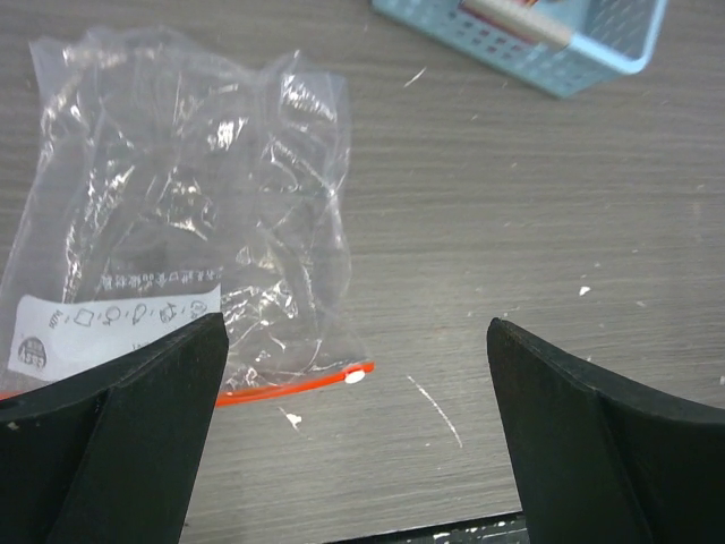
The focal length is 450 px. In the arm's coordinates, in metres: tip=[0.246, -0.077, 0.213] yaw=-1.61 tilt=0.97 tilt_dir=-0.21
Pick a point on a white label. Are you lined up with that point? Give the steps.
White label: pixel (108, 323)
Going straight down, the gripper lands at: (297, 311)
Error right in the picture ≈ -0.122 m
Error up in the picture ≈ -0.008 m
Picture right, in the arm's axes = (cos(yaw), sin(yaw)) = (cos(-1.61), sin(-1.61)) = (-0.039, -0.999)
Picture up, in the arm's axes = (-sin(yaw), cos(yaw)) = (0.999, -0.039)
Move = error right × picture right + error up × picture up = -0.122 × (-0.039, -0.999) + (-0.008) × (0.999, -0.039) = (-0.003, 0.122) m
Target = tip + move = (0.246, -0.077) + (-0.003, 0.122) = (0.243, 0.045) m
Distance to move = √((-0.003)² + 0.122²) = 0.122 m
Lined up (within 0.02 m)? 0.122 ≥ 0.02, so no
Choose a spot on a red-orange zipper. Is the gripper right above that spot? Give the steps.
Red-orange zipper: pixel (297, 389)
Going straight down, the gripper lands at: (297, 311)
Error right in the picture ≈ 0.000 m
Error up in the picture ≈ -0.056 m
Picture right, in the arm's axes = (cos(yaw), sin(yaw)) = (cos(-1.61), sin(-1.61)) = (-0.039, -0.999)
Picture up, in the arm's axes = (-sin(yaw), cos(yaw)) = (0.999, -0.039)
Move = error right × picture right + error up × picture up = 0.000 × (-0.039, -0.999) + (-0.056) × (0.999, -0.039) = (-0.056, 0.002) m
Target = tip + move = (0.246, -0.077) + (-0.056, 0.002) = (0.190, -0.075) m
Distance to move = √((-0.056)² + 0.002²) = 0.056 m
Lined up (within 0.02 m)? 0.056 ≥ 0.02, so no
